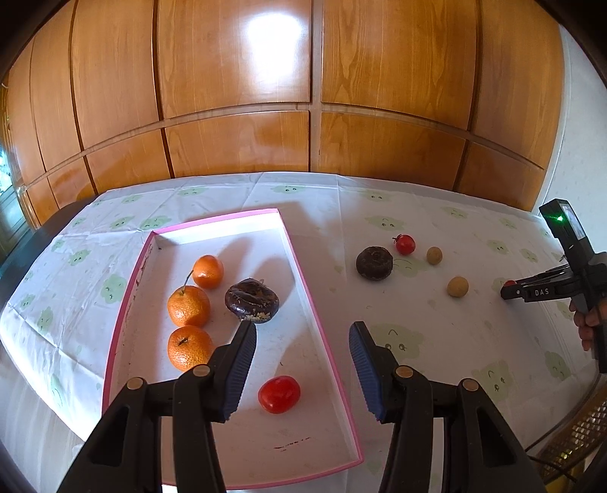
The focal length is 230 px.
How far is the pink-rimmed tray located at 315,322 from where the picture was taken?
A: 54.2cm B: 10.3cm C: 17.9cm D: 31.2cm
C: 17.9cm
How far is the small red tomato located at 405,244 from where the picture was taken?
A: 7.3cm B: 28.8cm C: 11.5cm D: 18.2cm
B: 28.8cm
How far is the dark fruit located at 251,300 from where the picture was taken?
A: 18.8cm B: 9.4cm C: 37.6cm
A: 18.8cm
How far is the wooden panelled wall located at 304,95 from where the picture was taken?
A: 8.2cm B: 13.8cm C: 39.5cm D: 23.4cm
C: 39.5cm
